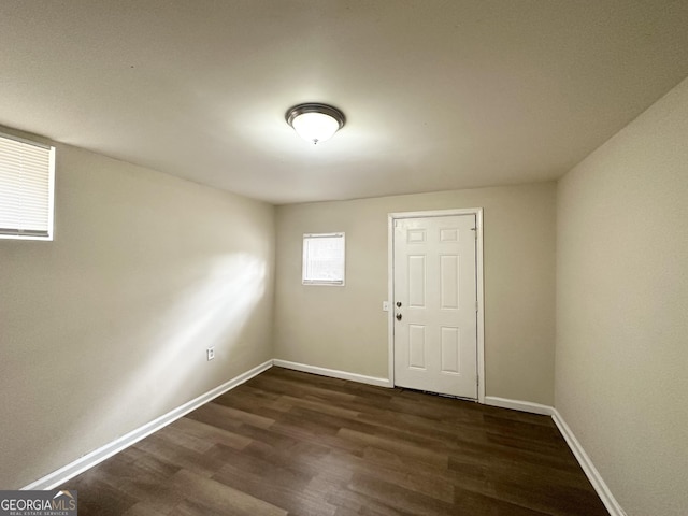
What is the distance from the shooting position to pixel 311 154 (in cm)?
203

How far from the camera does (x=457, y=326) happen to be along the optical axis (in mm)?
2967

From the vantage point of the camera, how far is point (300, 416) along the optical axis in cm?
262

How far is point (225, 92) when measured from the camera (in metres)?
1.28

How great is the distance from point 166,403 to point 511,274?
3.65m

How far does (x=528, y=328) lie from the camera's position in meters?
2.70

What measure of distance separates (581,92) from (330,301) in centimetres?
300

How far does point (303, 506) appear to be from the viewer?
164cm

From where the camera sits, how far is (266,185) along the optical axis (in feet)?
9.41

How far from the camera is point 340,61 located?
3.53ft

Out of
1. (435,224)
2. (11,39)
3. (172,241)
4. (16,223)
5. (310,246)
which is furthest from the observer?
(310,246)

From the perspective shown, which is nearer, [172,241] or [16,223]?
[16,223]

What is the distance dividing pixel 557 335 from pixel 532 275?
0.61m

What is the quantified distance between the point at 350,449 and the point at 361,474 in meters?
0.27

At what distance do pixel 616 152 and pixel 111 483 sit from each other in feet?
13.0

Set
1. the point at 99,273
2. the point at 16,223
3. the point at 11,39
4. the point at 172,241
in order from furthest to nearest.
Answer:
the point at 172,241
the point at 99,273
the point at 16,223
the point at 11,39

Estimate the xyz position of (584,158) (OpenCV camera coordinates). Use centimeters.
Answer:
(187, -77, 206)

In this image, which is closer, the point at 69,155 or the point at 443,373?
the point at 69,155

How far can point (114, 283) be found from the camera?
2141mm

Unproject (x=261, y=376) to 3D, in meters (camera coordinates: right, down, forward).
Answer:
(-1.10, 1.58, 3.53)

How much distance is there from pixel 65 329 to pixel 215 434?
4.66ft

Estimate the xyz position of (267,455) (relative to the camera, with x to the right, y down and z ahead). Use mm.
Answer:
(-606, 1556, 2086)

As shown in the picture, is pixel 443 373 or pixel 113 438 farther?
pixel 443 373
